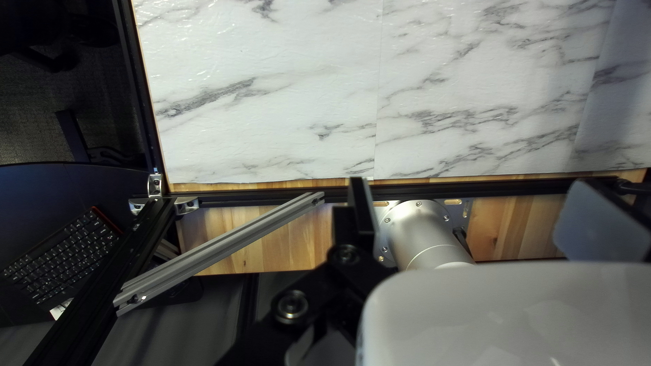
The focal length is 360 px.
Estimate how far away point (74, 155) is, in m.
1.333
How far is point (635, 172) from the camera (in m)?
0.580
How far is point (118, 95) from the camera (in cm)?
133.0
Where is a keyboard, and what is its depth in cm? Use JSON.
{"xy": [51, 271], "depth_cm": 78.2}
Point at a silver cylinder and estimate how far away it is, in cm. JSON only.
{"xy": [426, 247], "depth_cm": 46.4}
